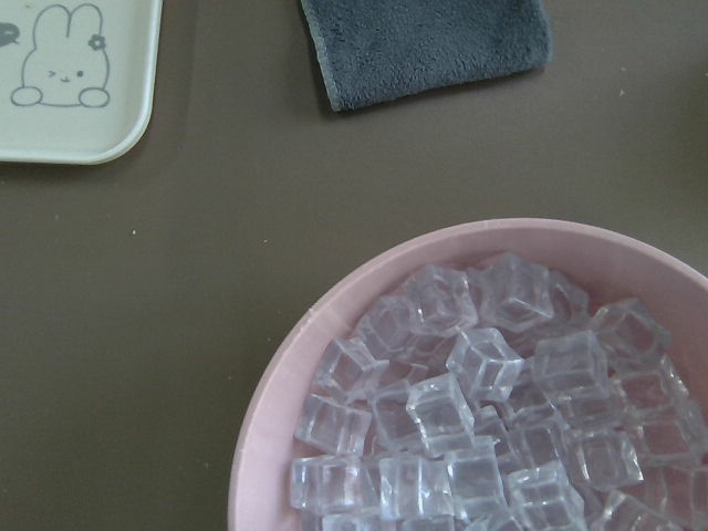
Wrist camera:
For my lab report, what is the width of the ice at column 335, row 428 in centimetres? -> I'd estimate 2.9 centimeters.
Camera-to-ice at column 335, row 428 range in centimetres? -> That's 22.0 centimeters.
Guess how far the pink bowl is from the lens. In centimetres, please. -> 18.5 centimeters from the camera.
